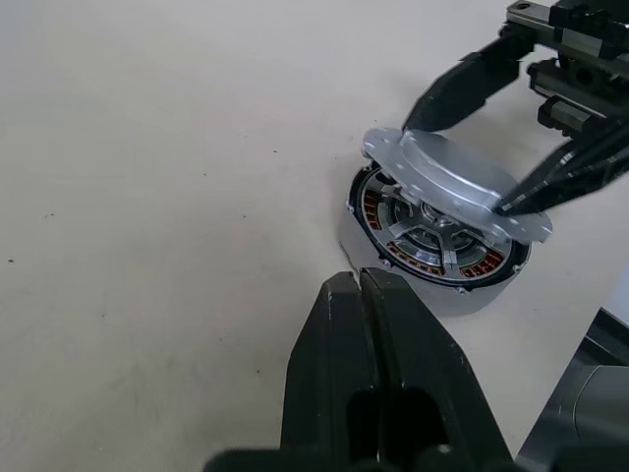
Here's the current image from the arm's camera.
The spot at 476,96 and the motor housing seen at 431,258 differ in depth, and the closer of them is the motor housing seen at 431,258.
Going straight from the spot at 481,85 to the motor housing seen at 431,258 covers 9 cm.
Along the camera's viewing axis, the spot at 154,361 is 14 cm out.
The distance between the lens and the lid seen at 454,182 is 16 cm.
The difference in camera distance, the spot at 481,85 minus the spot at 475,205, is 3 cm.
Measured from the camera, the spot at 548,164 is 14 cm away.
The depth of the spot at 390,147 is 17 cm.
